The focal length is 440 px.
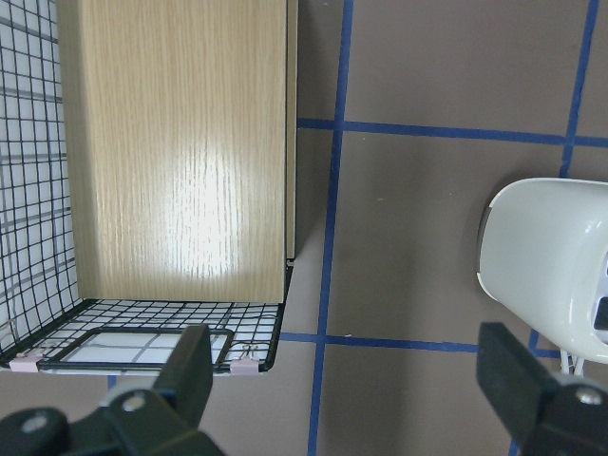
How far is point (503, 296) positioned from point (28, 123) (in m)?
0.448

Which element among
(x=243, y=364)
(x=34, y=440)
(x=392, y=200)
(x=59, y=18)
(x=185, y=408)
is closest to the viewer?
(x=34, y=440)

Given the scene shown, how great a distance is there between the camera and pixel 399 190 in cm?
47.0

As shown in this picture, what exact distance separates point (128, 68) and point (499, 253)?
0.380 meters

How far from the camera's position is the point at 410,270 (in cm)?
48.0

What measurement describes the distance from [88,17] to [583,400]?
1.429 ft

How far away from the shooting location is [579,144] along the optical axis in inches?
18.23

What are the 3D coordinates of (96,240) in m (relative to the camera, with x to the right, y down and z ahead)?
(-0.196, 0.013, 0.406)

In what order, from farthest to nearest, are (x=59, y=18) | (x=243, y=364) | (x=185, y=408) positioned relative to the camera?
1. (x=59, y=18)
2. (x=243, y=364)
3. (x=185, y=408)

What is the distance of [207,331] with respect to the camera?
142 mm

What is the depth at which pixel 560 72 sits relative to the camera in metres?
0.455

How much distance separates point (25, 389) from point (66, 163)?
282 millimetres

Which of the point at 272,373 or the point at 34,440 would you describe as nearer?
the point at 34,440

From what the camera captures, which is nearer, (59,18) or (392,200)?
(59,18)

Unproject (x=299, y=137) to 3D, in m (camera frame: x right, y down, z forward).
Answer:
(-0.009, -0.094, 0.460)

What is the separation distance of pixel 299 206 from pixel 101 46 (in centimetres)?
23.5

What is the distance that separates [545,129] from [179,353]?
463 mm

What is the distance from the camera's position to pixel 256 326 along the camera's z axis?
38.8 cm

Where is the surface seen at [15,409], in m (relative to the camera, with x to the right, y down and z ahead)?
(-0.339, 0.212, 0.506)

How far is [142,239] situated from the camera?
0.407m

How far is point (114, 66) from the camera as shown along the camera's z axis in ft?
1.254

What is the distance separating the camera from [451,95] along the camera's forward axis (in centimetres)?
45.9

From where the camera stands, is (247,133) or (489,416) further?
(489,416)
